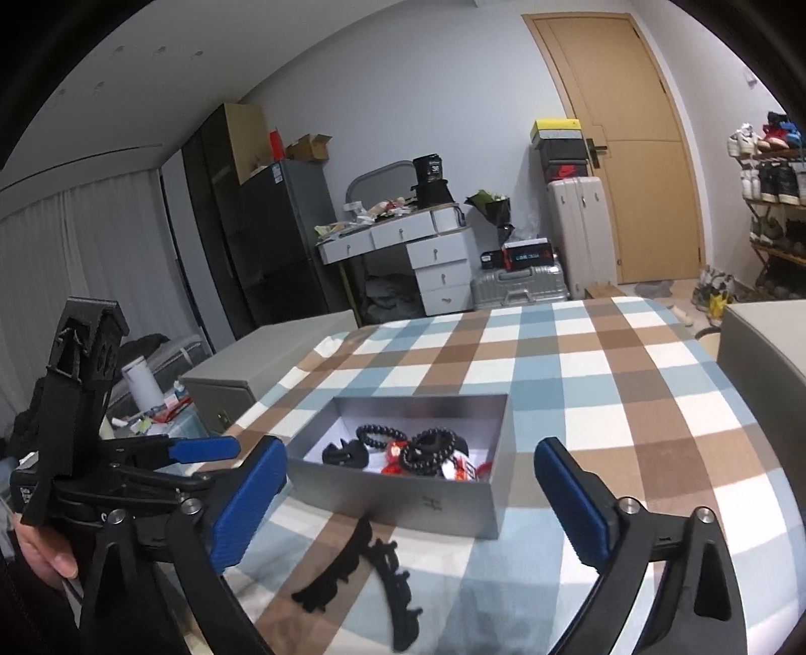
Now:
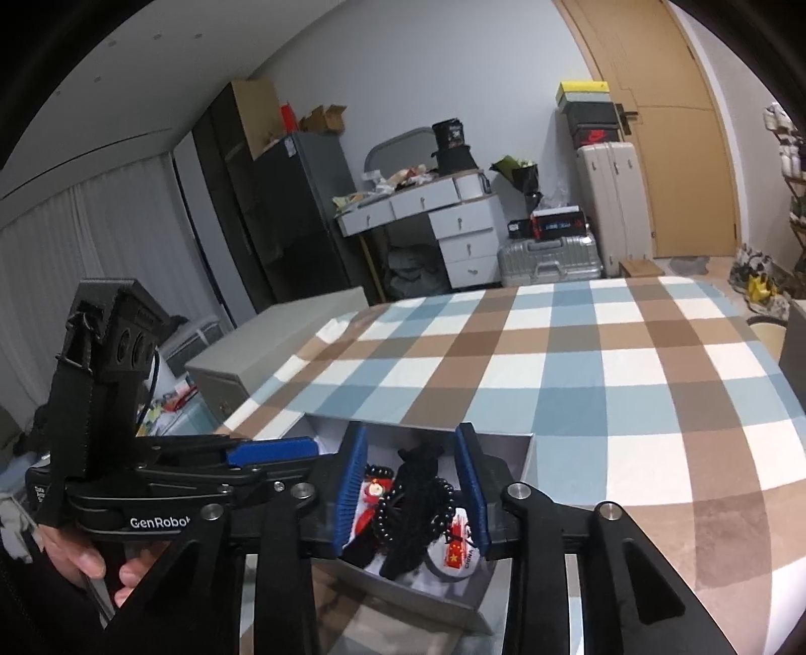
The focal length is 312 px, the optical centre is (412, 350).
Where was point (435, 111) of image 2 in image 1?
[416, 143]
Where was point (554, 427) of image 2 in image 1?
[524, 405]
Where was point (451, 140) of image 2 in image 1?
[430, 174]
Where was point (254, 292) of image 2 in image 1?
[233, 316]
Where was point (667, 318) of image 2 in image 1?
[615, 328]
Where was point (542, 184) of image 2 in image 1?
[514, 217]
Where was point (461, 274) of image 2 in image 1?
[436, 302]
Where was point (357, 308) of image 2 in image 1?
[348, 329]
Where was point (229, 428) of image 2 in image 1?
[242, 426]
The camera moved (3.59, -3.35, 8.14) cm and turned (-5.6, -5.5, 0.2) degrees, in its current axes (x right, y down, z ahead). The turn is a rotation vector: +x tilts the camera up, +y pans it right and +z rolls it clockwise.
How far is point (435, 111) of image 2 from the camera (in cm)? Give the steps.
In image 1: (416, 143)
Lens distortion: too large to triangulate
Depth by eye: about 159.1 cm
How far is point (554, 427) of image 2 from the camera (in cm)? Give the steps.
In image 1: (524, 405)
Lens distortion: too large to triangulate
Depth by eye: about 22.6 cm
